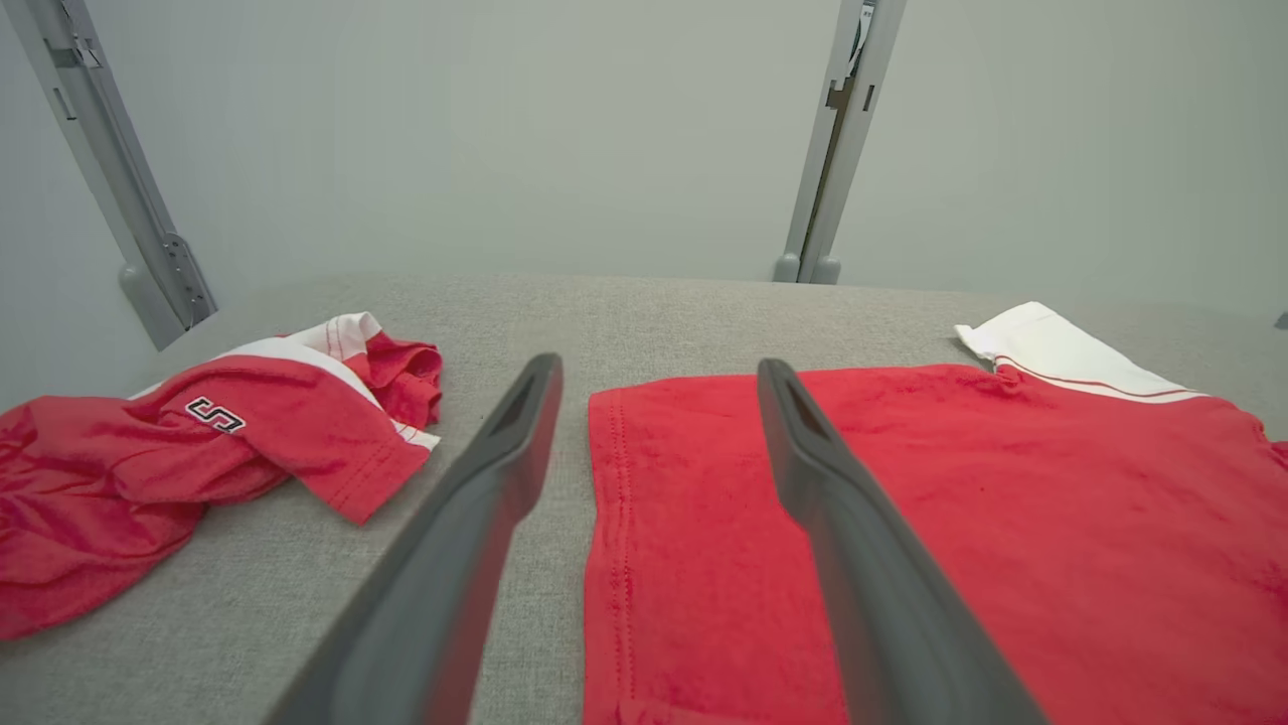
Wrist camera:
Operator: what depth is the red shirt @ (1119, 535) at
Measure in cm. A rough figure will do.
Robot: 23 centimetres
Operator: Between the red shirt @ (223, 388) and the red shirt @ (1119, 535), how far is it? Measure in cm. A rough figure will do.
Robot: 43 centimetres
